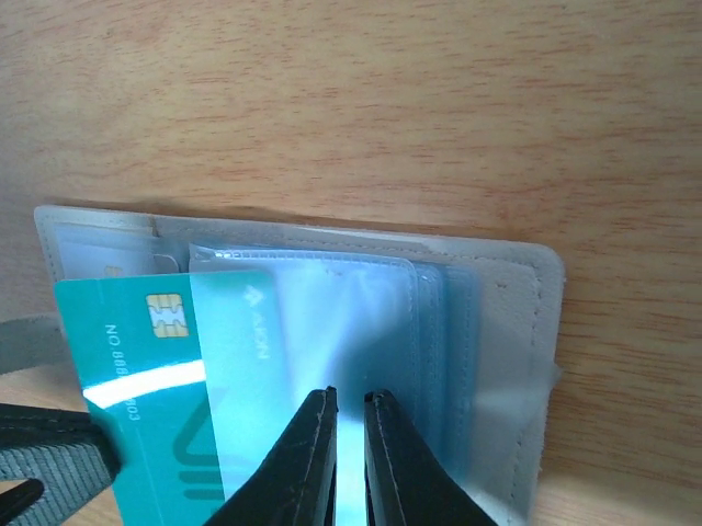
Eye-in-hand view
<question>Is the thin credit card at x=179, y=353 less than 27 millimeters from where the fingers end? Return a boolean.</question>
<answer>false</answer>
